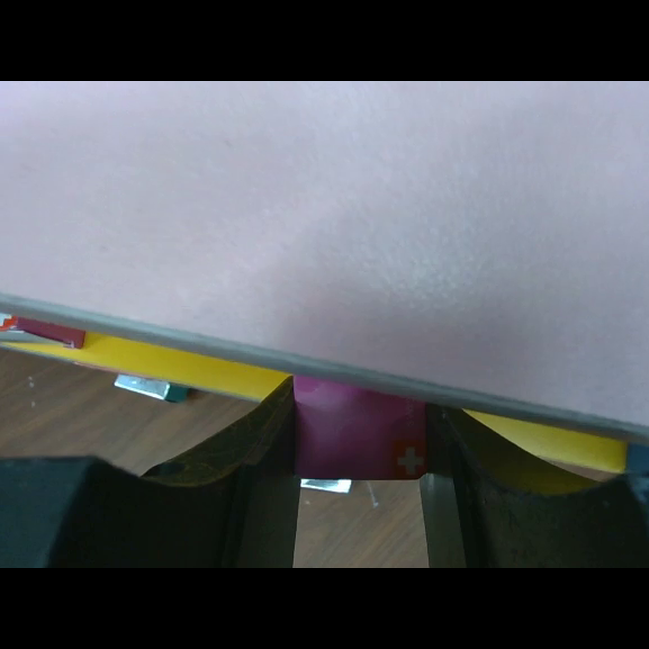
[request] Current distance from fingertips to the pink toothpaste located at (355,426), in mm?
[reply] 33 mm.
